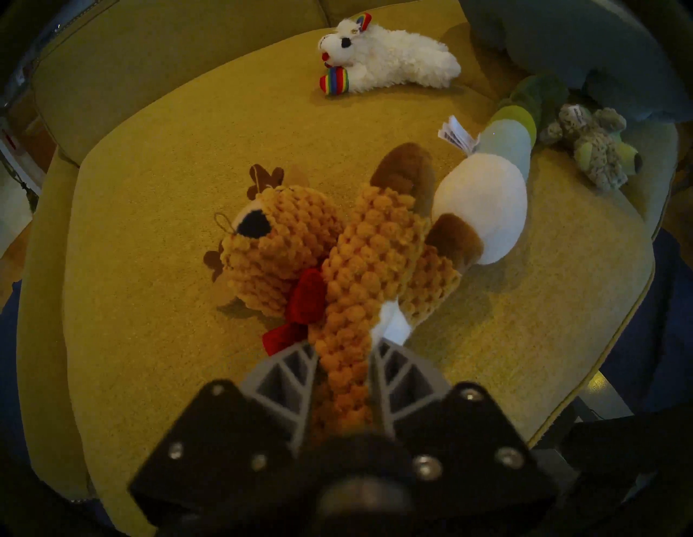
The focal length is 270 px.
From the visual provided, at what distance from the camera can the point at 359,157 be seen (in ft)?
0.750

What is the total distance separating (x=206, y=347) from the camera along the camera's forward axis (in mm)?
161

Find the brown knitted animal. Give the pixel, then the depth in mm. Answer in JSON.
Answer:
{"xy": [360, 262], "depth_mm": 99}

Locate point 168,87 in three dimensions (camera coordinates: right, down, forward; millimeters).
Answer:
(-328, -334, 414)

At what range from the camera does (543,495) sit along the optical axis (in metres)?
0.042

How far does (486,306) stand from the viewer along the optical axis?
0.526 ft

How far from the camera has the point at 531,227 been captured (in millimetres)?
183

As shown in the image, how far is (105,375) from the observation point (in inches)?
6.15

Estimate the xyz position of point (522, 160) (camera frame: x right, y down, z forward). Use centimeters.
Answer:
(11.5, -6.9, 15.6)

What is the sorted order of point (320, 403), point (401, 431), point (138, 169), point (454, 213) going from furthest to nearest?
point (138, 169) → point (454, 213) → point (320, 403) → point (401, 431)

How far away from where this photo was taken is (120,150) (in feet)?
1.040

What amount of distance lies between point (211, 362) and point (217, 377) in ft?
0.036

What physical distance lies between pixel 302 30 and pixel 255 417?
2.251 ft

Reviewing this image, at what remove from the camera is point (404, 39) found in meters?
0.254

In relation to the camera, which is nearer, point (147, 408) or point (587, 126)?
point (147, 408)

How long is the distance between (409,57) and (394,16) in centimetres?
33.7

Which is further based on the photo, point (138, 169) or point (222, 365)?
point (138, 169)

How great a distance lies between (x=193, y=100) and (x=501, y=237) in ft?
1.398
